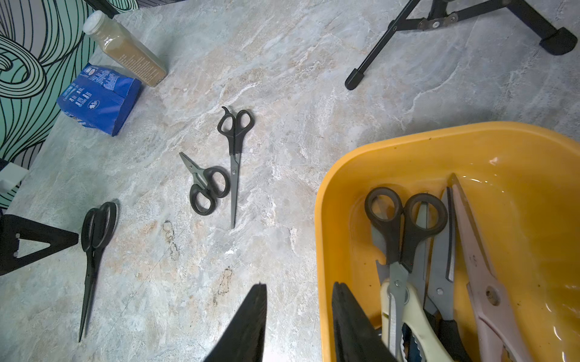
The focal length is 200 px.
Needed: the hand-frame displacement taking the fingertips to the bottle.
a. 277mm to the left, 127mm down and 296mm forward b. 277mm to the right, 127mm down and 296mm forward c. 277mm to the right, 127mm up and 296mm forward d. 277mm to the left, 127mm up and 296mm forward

d. 277mm to the left, 127mm up and 296mm forward

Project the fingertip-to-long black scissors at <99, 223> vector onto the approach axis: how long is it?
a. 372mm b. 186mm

b. 186mm

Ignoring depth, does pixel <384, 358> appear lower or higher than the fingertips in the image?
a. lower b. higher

a. lower

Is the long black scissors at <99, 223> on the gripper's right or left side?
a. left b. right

a. left

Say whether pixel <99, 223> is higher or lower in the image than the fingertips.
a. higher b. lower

a. higher

